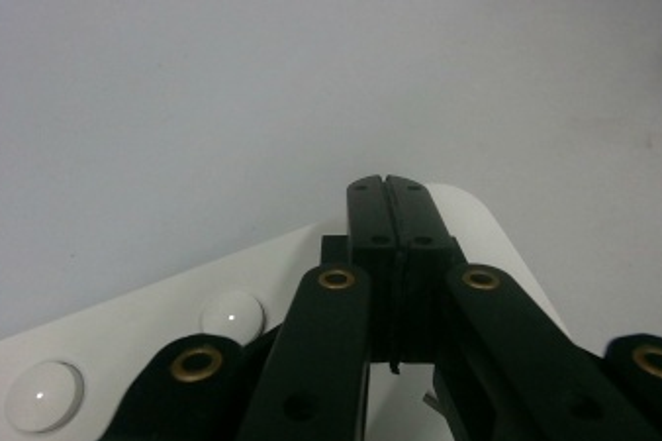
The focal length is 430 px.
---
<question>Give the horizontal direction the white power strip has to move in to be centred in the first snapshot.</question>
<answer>right</answer>
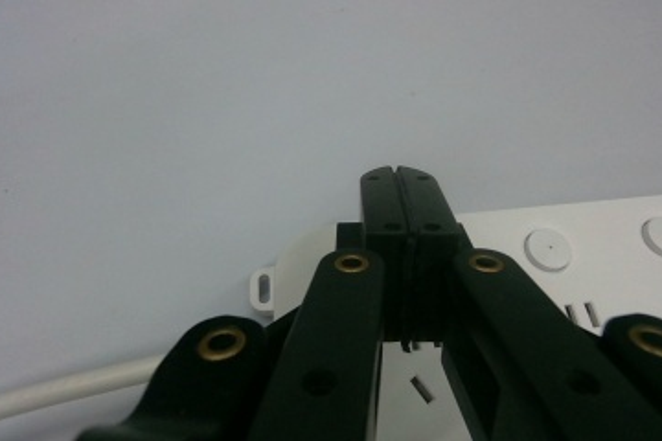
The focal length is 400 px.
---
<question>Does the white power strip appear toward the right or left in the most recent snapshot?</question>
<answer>right</answer>
